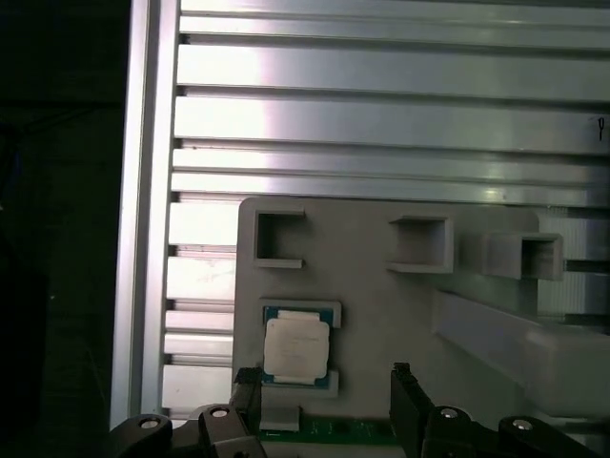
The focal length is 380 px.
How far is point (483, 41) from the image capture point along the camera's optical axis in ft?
0.930

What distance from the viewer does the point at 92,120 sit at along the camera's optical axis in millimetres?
1126

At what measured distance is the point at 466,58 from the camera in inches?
11.15

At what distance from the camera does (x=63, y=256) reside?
1.123 meters

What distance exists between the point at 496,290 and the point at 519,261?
47 millimetres

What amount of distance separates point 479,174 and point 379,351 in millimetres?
150

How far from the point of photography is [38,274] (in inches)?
44.11

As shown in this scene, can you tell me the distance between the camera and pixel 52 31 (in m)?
1.123

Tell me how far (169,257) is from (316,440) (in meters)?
0.163

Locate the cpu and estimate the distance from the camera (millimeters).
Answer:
(296, 348), 255 millimeters

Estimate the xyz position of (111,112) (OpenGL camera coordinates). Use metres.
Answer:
(-0.576, 0.362, -1.125)

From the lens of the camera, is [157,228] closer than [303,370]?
No

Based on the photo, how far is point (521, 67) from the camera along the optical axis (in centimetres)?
28.3

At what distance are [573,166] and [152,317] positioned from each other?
0.334 meters

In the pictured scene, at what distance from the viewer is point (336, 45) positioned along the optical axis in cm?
28.5

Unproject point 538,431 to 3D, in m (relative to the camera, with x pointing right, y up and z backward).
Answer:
(0.063, -0.053, -0.100)

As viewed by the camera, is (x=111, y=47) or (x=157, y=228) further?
(x=111, y=47)

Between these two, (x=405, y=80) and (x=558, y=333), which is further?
(x=405, y=80)
